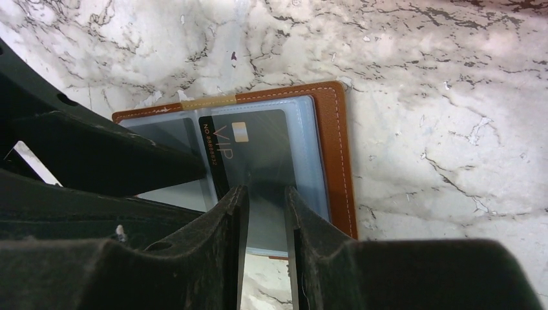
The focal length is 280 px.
**Say the depth of the spot at pixel 136,254. I need it in cm.**
4.0 cm

**camera to the spot at pixel 122,77 longer than camera to the spot at pixel 215,149? Reply YES or NO.**
YES

**What depth does the camera see the spot at pixel 501,78 at? I need it in cm.**
10.5 cm

**How far is the spot at pixel 75,54 away from the spot at pixel 421,234? I need it in cm.**
26.0 cm

**The spot at pixel 501,78 and the spot at pixel 215,149: distance? I need it in cm.**
13.6 cm

**How far back from the lens is the spot at pixel 75,54? I need it in cm.**
20.8 cm

**Guess how far the spot at pixel 421,234 is from the lens. I need it in cm.**
13.7 cm

